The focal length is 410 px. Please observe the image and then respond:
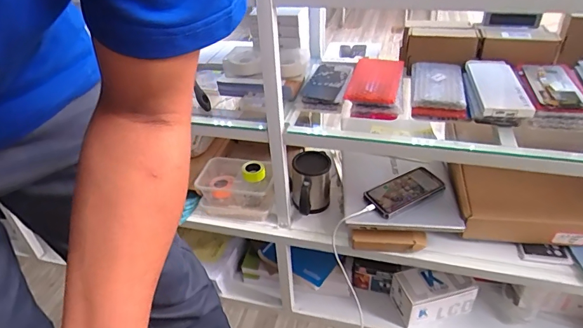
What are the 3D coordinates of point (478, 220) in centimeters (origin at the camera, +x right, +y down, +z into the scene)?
(37.6, 11.4, 81.8)

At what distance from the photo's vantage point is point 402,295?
96.8 centimetres

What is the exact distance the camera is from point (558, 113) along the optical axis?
26.96 inches

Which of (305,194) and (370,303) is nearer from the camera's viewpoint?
(305,194)

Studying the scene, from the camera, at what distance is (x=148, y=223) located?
0.319 metres

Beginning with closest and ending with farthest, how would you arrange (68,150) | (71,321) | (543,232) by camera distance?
(71,321) → (68,150) → (543,232)

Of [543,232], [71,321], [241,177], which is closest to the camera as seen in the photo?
[71,321]

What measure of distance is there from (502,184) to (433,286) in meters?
0.332

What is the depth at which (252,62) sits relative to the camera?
86.5cm

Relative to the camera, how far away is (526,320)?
96.3 centimetres

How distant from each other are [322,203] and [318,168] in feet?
0.284

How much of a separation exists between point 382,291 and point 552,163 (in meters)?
0.568

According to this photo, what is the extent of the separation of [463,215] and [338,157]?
0.351 m

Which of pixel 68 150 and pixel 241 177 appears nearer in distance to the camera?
pixel 68 150

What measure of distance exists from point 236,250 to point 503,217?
667 mm

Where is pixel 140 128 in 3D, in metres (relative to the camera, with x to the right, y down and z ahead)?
(-0.120, -0.028, 0.323)

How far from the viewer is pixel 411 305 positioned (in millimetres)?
943

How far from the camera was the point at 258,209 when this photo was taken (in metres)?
0.906

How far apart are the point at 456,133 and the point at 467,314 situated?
0.461 m

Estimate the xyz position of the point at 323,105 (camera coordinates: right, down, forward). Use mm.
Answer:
(62, -113, 786)

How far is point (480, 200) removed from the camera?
80.6 centimetres

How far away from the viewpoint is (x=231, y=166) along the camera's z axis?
3.075 feet

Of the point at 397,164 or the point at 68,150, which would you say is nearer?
the point at 68,150
